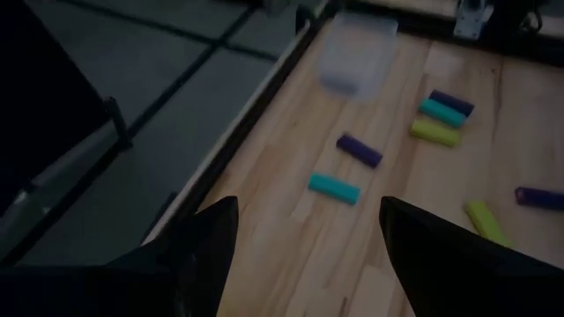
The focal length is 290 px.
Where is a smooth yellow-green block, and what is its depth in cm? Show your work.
Location: (427, 130)
Endpoints: (412, 126), (459, 139)
Span in the image = √((459 - 412)² + (139 - 126)²) = 49 px
True span ≈ 7.8 cm
Depth = focal length · true span / span in the image = 290 · 7.8 / 49 = 46.2 cm
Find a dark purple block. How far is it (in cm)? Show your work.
Location: (349, 144)
Endpoints: (339, 139), (379, 162)
Span in the image = √((379 - 339)² + (162 - 139)²) = 46 px
True span ≈ 7.5 cm
Depth = focal length · true span / span in the image = 290 · 7.5 / 46 = 47.3 cm
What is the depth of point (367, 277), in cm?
36.9
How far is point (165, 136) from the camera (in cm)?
157.5
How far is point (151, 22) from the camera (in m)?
2.206
